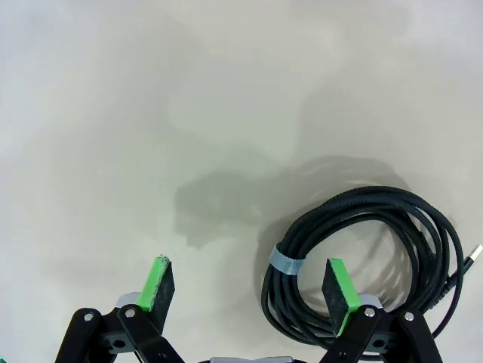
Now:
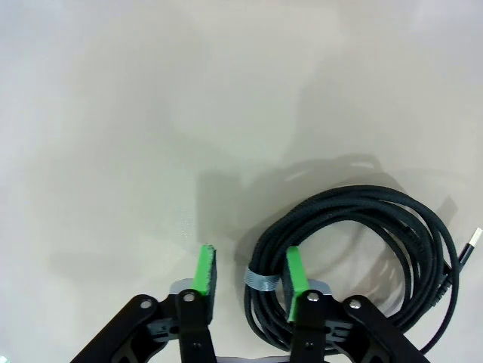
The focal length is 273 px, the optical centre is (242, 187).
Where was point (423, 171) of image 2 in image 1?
[428, 175]
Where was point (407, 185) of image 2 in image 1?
[413, 188]
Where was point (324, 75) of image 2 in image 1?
[339, 79]
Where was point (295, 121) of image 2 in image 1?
[310, 121]
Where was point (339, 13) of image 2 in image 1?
[355, 23]
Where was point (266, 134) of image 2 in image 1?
[282, 132]
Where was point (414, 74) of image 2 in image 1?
[421, 83]
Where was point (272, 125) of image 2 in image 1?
[288, 124]
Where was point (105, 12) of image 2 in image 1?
out of view
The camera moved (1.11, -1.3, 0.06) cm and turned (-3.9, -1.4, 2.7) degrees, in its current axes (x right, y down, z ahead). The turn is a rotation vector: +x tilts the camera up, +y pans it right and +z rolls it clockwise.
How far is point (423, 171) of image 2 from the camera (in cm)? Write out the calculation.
Match in image 1: (428, 175)
Lens distortion: too large to triangulate
Depth ≈ 14.0 cm
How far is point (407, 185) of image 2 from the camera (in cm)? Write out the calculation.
Match in image 1: (413, 188)
Lens distortion: too large to triangulate
Depth ≈ 14.3 cm
